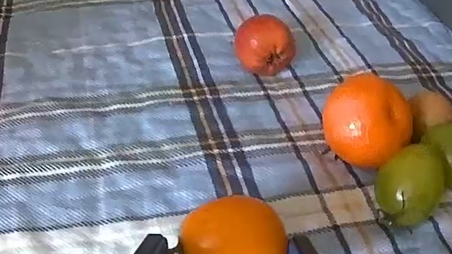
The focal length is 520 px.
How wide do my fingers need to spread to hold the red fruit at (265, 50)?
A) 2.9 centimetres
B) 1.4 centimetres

A) 2.9 centimetres

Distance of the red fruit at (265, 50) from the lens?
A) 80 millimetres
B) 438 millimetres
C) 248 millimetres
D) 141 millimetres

C) 248 millimetres

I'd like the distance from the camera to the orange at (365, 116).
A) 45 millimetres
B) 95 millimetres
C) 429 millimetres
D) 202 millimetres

D) 202 millimetres

